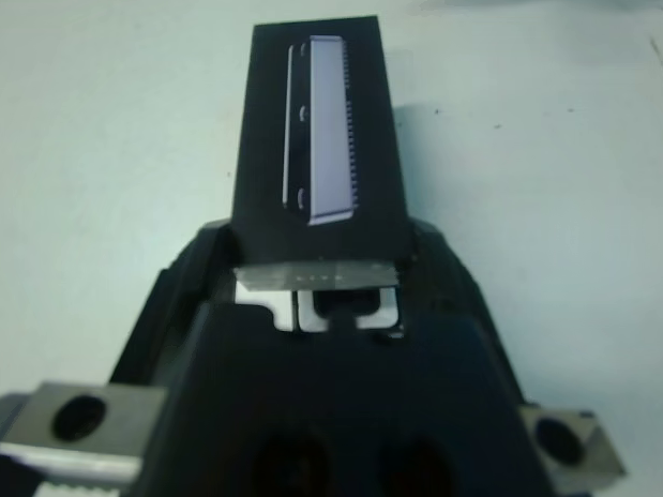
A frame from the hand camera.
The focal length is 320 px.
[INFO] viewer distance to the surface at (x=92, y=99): 0.219 metres
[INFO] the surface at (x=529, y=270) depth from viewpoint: 0.150 metres
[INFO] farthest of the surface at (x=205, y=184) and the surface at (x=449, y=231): the surface at (x=205, y=184)
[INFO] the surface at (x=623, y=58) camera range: 0.167 metres
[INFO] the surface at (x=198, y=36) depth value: 0.217 metres
